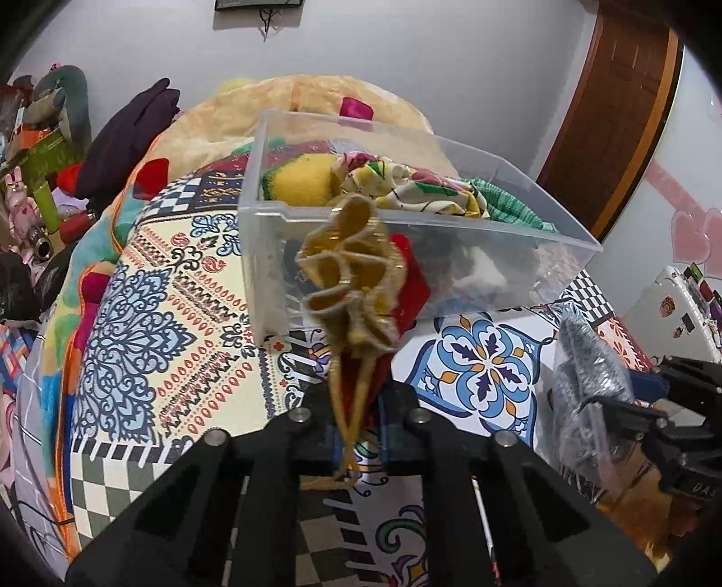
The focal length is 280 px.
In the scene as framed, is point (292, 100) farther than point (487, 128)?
No

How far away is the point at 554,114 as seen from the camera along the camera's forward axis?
1.410 meters

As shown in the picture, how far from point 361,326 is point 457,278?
0.272 ft

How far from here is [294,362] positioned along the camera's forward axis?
0.129 m

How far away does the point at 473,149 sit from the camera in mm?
247

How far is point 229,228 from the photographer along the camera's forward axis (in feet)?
0.608

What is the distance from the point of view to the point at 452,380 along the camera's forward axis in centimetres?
14.1

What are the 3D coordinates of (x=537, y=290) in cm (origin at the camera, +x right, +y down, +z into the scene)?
(13.4, -0.1, 18.2)

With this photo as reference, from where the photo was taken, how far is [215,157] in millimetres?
412

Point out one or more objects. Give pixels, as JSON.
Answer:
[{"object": "clear bin", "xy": [451, 253]}]

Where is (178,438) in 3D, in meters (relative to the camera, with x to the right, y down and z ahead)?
(-0.079, 0.063, 0.088)

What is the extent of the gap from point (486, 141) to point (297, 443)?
6.658 ft

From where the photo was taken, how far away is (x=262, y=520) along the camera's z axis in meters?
0.039

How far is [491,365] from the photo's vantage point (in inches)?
6.03

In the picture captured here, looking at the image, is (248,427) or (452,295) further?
(452,295)

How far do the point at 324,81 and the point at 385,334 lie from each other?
0.698 metres

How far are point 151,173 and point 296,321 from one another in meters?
0.496
